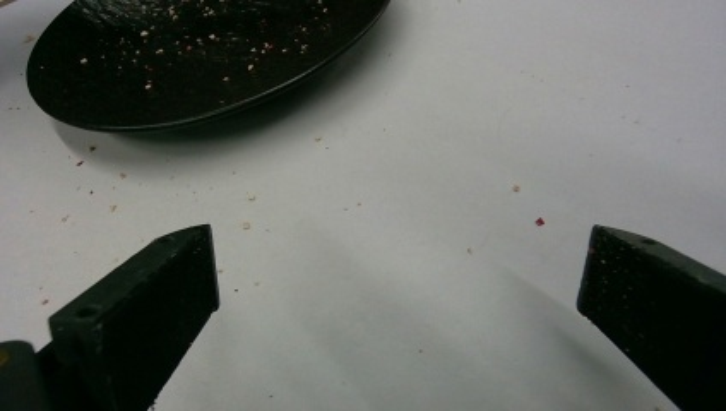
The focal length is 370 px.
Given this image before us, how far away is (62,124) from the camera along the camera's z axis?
203mm

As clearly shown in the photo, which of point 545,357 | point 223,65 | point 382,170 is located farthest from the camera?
point 223,65

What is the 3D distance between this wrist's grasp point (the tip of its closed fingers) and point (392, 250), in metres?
0.02

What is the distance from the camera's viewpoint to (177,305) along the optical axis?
0.07 metres

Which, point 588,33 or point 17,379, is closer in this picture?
point 17,379

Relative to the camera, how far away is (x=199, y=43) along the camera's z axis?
21.2 centimetres

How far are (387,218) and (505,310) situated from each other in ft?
0.17

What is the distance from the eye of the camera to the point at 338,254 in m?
0.13

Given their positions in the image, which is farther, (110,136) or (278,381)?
(110,136)

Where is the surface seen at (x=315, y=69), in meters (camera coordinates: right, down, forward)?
(-0.020, -0.057, 0.157)

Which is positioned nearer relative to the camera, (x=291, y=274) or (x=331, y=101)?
(x=291, y=274)

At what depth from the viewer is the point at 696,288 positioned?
61mm

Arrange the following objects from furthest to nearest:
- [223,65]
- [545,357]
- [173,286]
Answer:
[223,65] > [545,357] > [173,286]

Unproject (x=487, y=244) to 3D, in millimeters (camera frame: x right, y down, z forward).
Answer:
(42, 13, 125)

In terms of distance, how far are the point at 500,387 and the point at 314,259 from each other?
2.76 inches

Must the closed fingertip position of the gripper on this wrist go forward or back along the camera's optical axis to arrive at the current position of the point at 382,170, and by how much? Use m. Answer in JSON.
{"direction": "forward", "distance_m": 0.038}

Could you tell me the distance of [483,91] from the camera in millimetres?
168

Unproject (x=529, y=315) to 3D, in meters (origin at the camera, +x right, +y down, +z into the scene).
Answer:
(0.050, 0.033, 0.110)

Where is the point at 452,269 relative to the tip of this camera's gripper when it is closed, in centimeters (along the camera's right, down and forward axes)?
(2.1, 1.5, 1.0)

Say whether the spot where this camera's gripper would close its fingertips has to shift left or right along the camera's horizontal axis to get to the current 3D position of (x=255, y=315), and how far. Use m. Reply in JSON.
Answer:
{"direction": "left", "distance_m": 0.044}

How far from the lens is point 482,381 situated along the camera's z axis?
10.2cm

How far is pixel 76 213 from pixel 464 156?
16.9cm

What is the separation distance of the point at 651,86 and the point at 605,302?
0.12 metres

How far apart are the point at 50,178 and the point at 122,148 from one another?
3.6 centimetres

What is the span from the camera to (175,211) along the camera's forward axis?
0.15 metres

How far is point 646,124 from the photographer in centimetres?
14.4

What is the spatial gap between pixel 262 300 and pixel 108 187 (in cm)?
10.1
